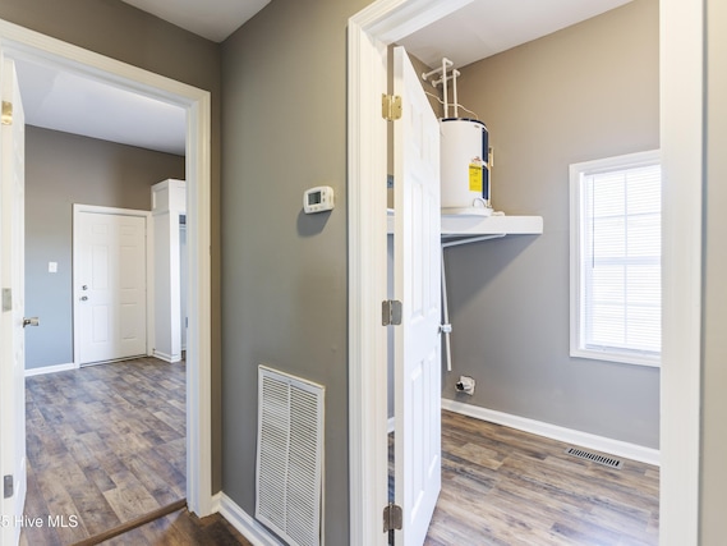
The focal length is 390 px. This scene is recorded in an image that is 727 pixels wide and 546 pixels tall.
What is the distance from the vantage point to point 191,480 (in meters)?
2.07

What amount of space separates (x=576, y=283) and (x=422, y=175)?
5.45 ft

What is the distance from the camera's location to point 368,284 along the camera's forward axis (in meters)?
1.37

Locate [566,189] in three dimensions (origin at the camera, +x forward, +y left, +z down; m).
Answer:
(2.70, -1.43, -0.58)

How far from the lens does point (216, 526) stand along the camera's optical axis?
1953mm

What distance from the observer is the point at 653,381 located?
7.89ft

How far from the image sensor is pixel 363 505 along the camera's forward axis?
4.50 ft

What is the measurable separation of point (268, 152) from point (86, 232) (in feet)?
14.3

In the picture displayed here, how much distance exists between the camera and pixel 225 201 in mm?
2068

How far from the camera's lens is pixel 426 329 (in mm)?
1773

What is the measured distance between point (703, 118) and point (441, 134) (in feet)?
6.64

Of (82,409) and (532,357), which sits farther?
(82,409)

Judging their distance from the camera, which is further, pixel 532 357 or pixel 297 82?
pixel 532 357

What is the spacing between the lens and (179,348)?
5260 mm

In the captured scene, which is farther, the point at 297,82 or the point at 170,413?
the point at 170,413

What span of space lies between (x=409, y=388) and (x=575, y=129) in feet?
7.37

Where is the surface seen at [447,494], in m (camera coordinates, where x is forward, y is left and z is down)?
(2.13, -0.47, 1.22)

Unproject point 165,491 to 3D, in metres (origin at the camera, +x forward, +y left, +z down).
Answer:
(2.24, 1.12, 1.24)

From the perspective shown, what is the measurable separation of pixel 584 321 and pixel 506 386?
30.0 inches

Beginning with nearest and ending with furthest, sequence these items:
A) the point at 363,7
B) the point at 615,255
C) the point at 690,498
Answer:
the point at 690,498 < the point at 363,7 < the point at 615,255

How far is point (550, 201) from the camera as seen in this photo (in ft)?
9.12

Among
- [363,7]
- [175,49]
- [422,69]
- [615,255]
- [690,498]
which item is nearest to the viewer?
[690,498]

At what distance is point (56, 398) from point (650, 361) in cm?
501
